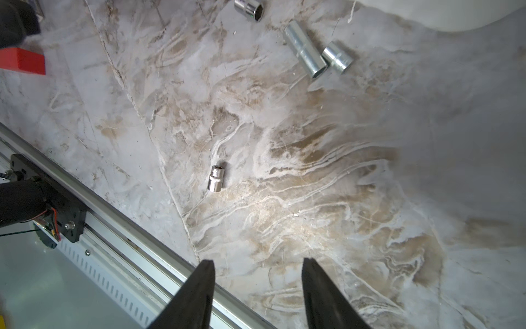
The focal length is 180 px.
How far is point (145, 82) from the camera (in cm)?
23.7
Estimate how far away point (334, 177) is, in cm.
17.8
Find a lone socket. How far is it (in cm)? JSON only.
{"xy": [216, 178], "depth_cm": 20.5}
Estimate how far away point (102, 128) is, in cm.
27.3
